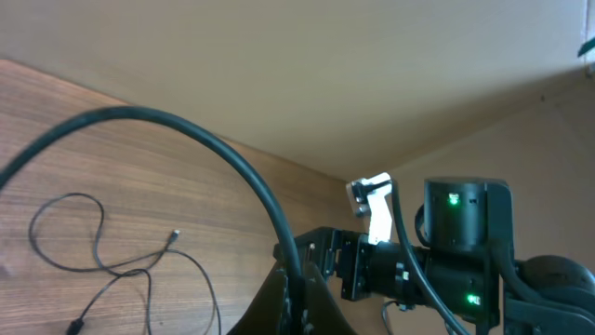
From this vantage point, how far off is the point at <63, 199>? Tell me briefly. Somewhere near 44.9 centimetres.
From where this photo was taken, how far away is the point at <107, 309>? Tell me briefly. Estimated at 43.2 centimetres.
If I'm looking through this camera, how far away is the point at <572, 148>? Answer in a sentence. It's about 76.3 centimetres away.
I want the one farther from the camera, the point at <103, 148> or the point at <403, 159>. Tell me briefly. The point at <403, 159>.
Does the point at <309, 146> lie farther from the camera than the point at <412, 55>? Yes
Roughly how far is the point at <107, 309> from the point at <412, 55> in the actual scene? Tell me briefly. 68.8 centimetres
